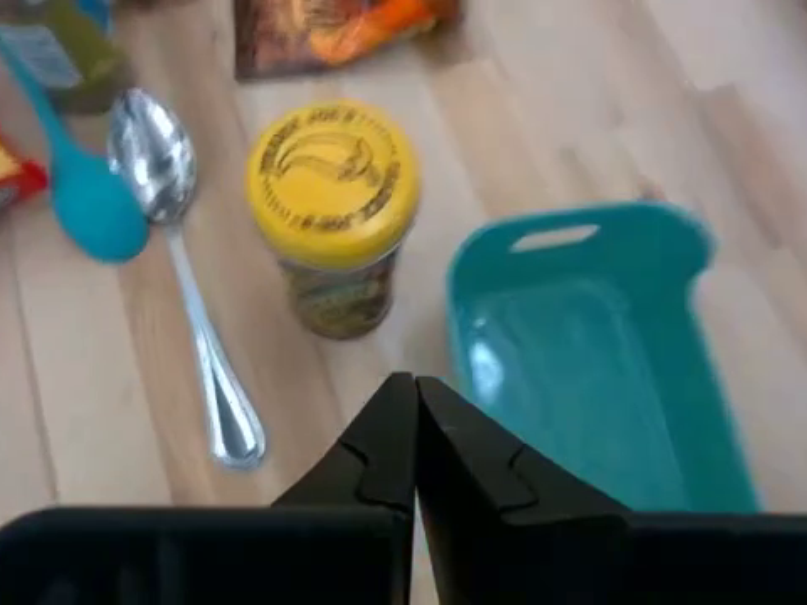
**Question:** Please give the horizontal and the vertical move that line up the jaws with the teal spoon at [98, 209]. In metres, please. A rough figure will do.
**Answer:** 0.13 meters left, 0.01 meters up

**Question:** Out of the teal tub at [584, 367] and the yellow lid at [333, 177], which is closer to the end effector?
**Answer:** the yellow lid

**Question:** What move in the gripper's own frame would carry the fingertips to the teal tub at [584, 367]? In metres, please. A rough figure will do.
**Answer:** 0.09 meters right, 0.06 meters down, 0.12 meters forward

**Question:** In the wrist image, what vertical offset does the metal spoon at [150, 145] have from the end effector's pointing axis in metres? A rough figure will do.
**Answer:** 0.04 meters up

